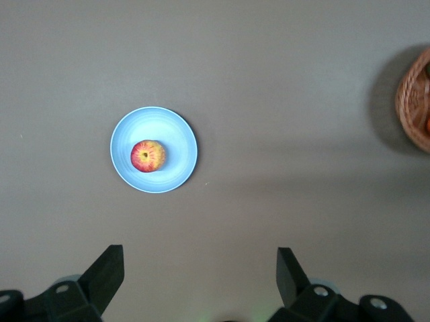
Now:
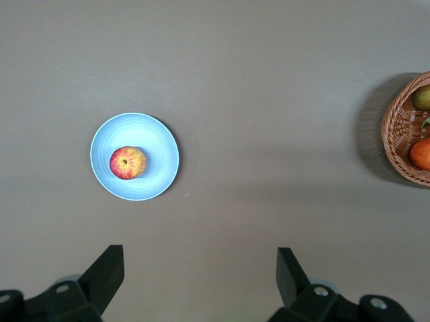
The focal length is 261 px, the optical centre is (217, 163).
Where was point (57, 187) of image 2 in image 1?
[80, 186]
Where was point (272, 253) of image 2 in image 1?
[295, 235]
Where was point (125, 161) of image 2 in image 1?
[145, 154]
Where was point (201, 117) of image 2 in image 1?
[216, 105]
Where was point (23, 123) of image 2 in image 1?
[44, 126]
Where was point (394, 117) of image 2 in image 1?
[408, 89]
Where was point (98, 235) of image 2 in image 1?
[123, 230]
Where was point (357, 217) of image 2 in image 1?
[376, 193]
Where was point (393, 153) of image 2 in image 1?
[410, 125]
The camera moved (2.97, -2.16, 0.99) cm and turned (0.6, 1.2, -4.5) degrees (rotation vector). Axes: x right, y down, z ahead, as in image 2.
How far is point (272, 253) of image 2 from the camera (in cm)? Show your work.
Same point in image 1: (295, 235)
Lens distortion: small
Corrected for the turn = (295, 235) rotated by (-0.6, -1.2, 4.5) degrees = (283, 243)
Disparity in x = 283 − 272 = 11 px
Pixels from centre = 283 − 217 = 66 px
Depth = (focal length × move right − pixels from centre × move ahead) ÷ disparity = (261 × 2.97 − 66 × 0.99) ÷ 11 = (775.17 − 65.34) ÷ 11 = 709.83 ÷ 11 = 64.5 cm
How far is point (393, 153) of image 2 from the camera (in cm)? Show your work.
Same point in image 1: (410, 125)
Lens distortion: small
Corrected for the turn = (410, 125) rotated by (-0.6, -1.2, 4.5) degrees = (404, 143)
Disparity in x = 404 − 393 = 11 px
Pixels from centre = 404 − 217 = 187 px
Depth = (focal length × move right − pixels from centre × move ahead) ÷ disparity = (261 × 2.97 − 187 × 0.99) ÷ 11 = (775.17 − 185.13) ÷ 11 = 590.04 ÷ 11 = 53.6 cm
